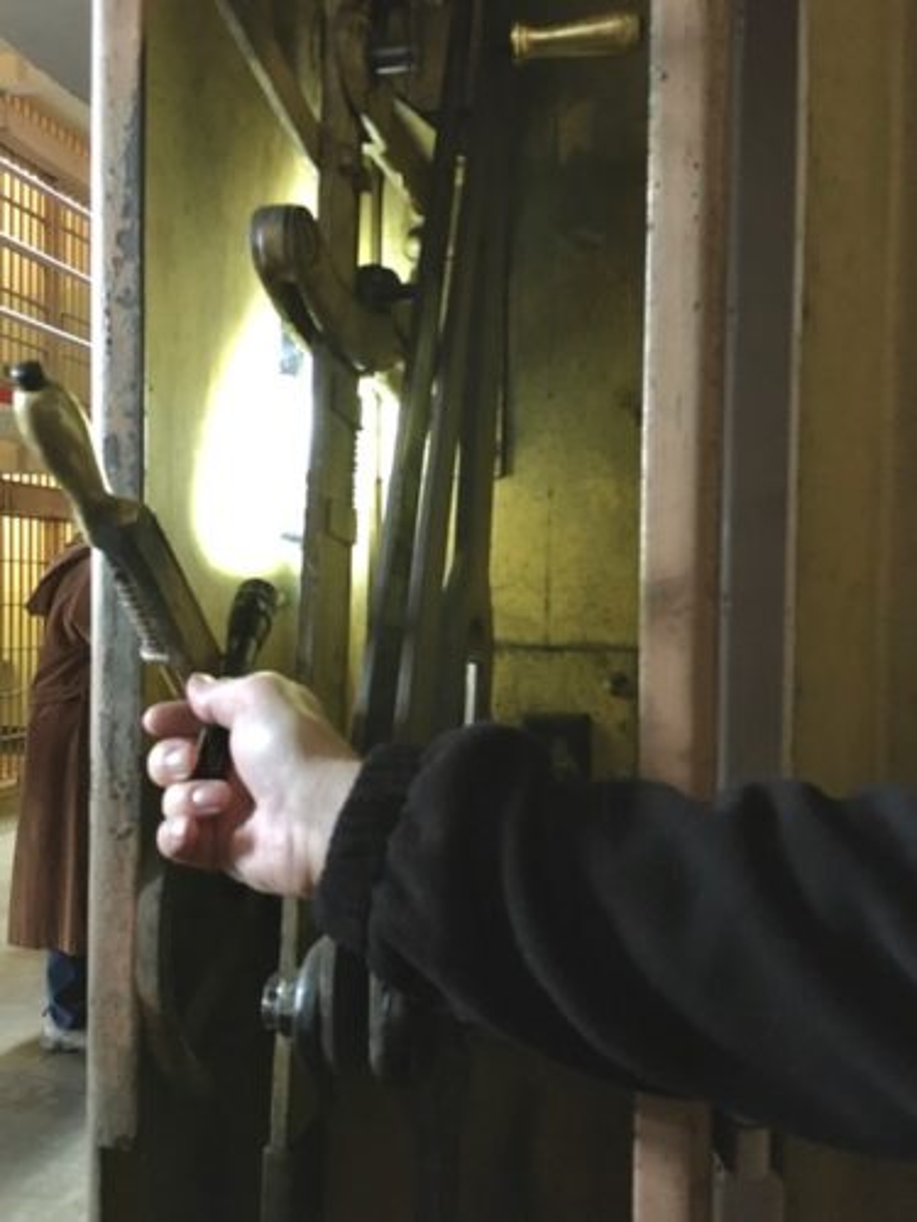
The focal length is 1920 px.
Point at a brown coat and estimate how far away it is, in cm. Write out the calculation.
Location: (55, 768)
Edge pixels: (50, 949), (69, 548)
Span in the image = √((69 − 50)² + (949 − 548)²) = 401 px
Actual span ≈ 91.2 cm
Depth = focal length × actual span ÷ span in the image = 1920 × 91.2 ÷ 401 = 436.7 cm
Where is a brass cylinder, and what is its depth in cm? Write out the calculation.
Location: (575, 37)
Edge pixels: (512, 45), (639, 30)
Span in the image = √((639 − 512)² + (45 − 30)²) = 128 px
Actual span ≈ 12.5 cm
Depth = focal length × actual span ÷ span in the image = 1920 × 12.5 ÷ 128 = 187.5 cm
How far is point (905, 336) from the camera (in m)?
1.759
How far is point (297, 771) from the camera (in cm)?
152.7
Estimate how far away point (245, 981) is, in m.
2.064
